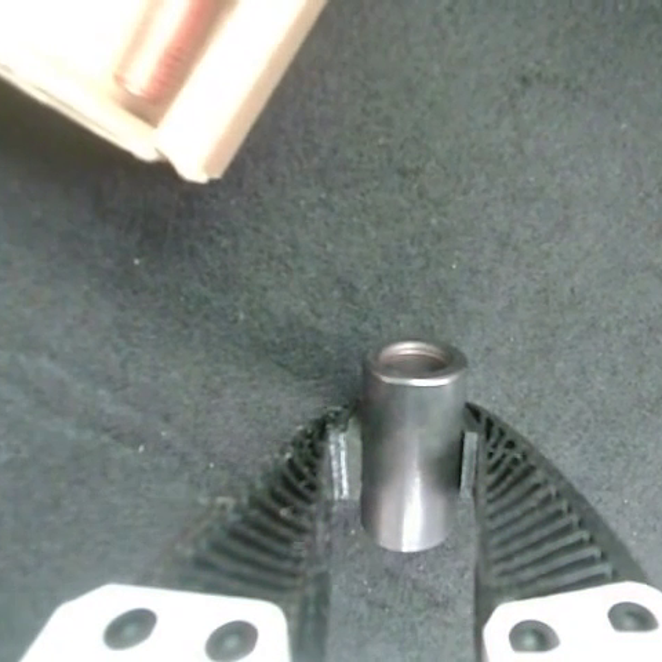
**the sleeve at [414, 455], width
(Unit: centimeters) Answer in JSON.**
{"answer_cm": 1.9}

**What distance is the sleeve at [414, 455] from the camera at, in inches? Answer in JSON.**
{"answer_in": 4.6}

